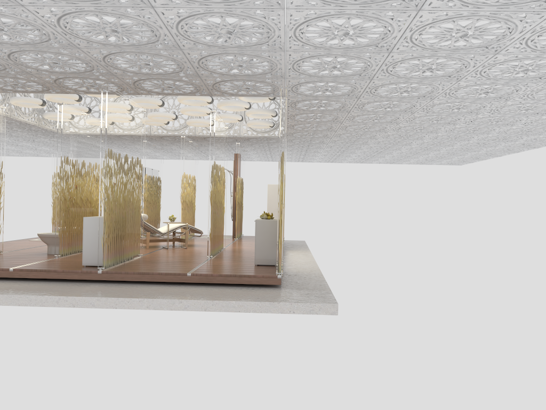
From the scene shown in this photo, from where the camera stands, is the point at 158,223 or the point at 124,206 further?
the point at 158,223

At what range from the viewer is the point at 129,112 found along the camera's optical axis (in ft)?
24.8

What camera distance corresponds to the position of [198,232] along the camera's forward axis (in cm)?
1078

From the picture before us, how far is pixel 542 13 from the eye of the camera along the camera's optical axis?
14.3 ft

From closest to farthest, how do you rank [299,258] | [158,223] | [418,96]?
[418,96] → [299,258] → [158,223]

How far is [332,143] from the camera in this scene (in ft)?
45.6

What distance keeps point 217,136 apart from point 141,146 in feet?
4.44

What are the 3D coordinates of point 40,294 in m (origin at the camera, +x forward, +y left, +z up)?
(5.65, 2.78, -1.07)

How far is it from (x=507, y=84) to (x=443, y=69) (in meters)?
1.33

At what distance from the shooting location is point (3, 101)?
10.4m

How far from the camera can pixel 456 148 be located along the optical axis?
47.1 ft

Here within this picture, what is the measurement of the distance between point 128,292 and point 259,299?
5.46 ft

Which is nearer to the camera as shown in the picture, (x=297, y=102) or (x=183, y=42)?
(x=183, y=42)

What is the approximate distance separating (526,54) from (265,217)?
4221 millimetres

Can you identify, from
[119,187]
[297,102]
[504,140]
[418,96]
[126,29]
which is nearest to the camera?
[126,29]

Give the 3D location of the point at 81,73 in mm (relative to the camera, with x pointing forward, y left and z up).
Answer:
(6817, 2763, 1887)

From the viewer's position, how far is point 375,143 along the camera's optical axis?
1356 centimetres

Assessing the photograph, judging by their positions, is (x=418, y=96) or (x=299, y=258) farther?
(x=299, y=258)

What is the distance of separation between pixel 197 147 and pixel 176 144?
1.97 metres

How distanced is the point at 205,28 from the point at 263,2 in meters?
0.88

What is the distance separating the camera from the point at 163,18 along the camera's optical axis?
4.68 metres

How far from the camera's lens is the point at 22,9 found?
178 inches

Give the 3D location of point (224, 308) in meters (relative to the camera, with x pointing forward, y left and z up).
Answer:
(5.55, 0.57, -1.22)
